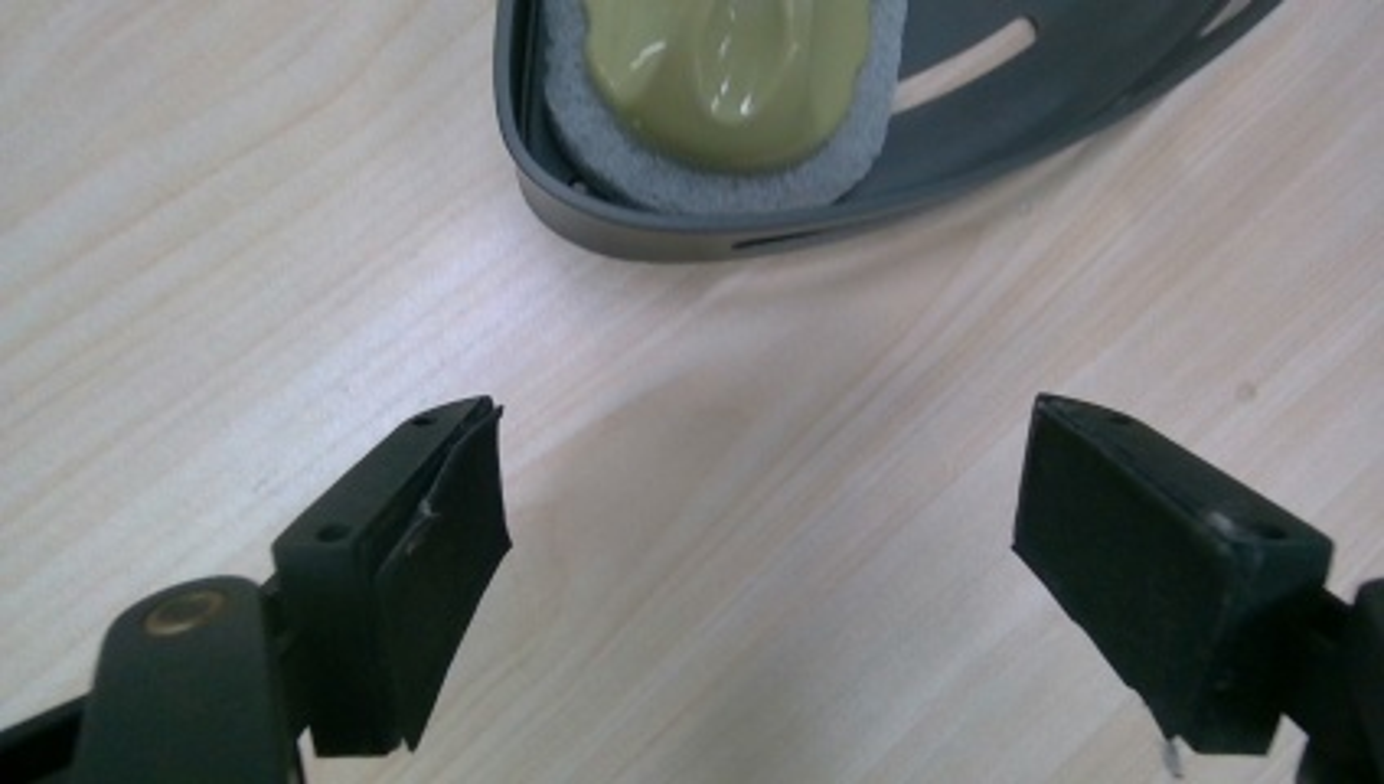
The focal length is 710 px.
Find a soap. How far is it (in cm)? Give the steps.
Position in the image: (736, 73)
Endpoints: (595, 86), (853, 86)
Size in pixels = 853 − 595 = 258 px
True size ≈ 5.4 cm
Distance = focal length × true size ÷ size in pixels = 710 × 5.4 ÷ 258 = 14.9 cm
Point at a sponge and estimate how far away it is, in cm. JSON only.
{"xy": [654, 164], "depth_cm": 14.9}
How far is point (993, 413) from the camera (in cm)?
19.1
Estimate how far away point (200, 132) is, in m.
0.162
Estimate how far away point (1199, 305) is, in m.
0.199
